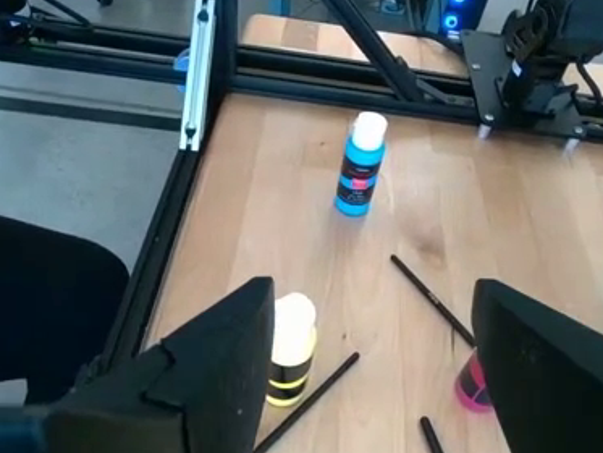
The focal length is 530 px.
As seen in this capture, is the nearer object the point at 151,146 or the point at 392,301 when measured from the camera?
the point at 392,301

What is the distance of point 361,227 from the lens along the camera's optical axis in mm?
487

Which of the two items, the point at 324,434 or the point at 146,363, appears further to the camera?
the point at 324,434

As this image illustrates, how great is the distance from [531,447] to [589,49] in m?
0.54

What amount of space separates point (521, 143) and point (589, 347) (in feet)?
1.88

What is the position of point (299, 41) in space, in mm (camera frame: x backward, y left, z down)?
(-689, 1, -245)

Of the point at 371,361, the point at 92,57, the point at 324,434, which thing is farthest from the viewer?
the point at 92,57

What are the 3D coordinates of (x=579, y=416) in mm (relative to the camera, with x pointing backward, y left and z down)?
(-68, -37, 25)

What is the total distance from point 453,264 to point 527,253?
0.08 m

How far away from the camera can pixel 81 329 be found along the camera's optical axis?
619 millimetres

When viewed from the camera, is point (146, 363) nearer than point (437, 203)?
Yes

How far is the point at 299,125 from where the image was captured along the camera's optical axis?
57.8 cm

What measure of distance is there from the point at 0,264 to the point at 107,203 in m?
1.01

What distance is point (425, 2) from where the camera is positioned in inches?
82.84

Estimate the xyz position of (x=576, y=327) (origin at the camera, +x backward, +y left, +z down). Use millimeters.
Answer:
(-80, -43, 16)

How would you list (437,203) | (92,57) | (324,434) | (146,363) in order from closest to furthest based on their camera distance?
(146,363) < (324,434) < (437,203) < (92,57)

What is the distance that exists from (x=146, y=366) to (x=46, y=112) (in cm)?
202.6

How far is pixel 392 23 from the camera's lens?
6.783 ft

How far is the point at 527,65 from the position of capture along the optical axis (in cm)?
54.9

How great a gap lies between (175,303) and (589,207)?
0.42m

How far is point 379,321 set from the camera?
1.387 ft

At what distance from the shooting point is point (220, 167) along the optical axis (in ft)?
1.72

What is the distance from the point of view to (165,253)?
17.58 inches
